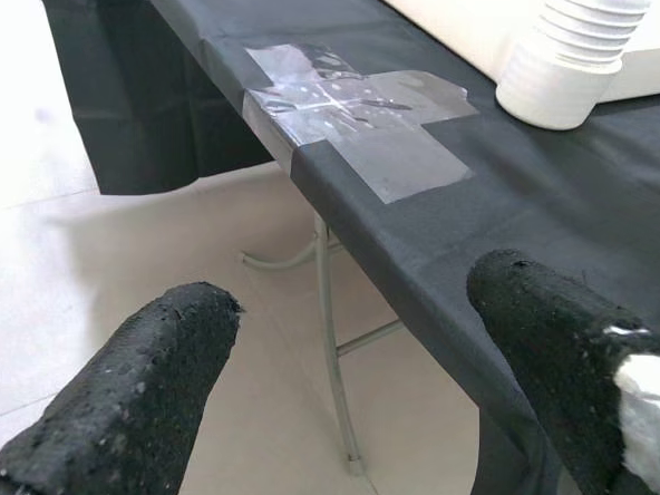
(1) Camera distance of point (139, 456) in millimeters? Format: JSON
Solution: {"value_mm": 62}
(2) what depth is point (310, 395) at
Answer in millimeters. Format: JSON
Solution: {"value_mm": 853}
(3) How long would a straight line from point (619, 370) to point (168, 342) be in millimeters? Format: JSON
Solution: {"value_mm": 66}
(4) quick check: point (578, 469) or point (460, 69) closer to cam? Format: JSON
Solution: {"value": "point (578, 469)"}
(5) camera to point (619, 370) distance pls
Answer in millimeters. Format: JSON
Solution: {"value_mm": 59}
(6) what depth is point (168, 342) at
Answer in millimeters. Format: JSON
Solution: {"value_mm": 73}
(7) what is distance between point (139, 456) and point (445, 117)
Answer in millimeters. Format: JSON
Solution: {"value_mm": 236}
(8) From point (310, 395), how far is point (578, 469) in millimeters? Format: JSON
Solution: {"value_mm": 825}
